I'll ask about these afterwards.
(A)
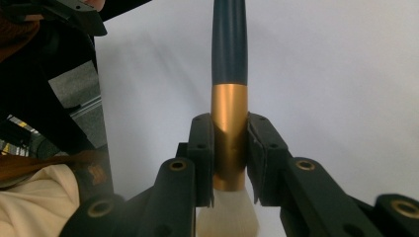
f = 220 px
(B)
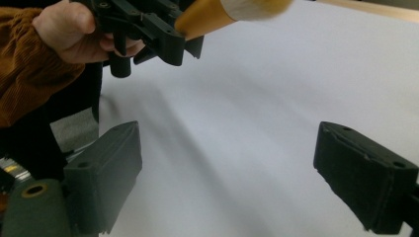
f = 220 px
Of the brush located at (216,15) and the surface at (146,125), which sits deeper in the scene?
The surface at (146,125) is further away.
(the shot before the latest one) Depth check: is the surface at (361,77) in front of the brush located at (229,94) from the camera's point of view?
nope
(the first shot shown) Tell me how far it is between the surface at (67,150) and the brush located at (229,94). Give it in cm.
Approximately 50.8cm.
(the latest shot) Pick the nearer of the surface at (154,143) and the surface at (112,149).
The surface at (112,149), it seems.
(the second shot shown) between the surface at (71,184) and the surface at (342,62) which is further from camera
The surface at (342,62).
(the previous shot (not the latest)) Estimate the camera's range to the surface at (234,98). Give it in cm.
8.2cm.
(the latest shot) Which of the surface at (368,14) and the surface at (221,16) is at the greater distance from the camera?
The surface at (368,14), I'd say.
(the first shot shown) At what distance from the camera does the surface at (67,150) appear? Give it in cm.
46.9cm, roughly.
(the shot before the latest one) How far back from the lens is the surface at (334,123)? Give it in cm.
The depth is 20.1cm.
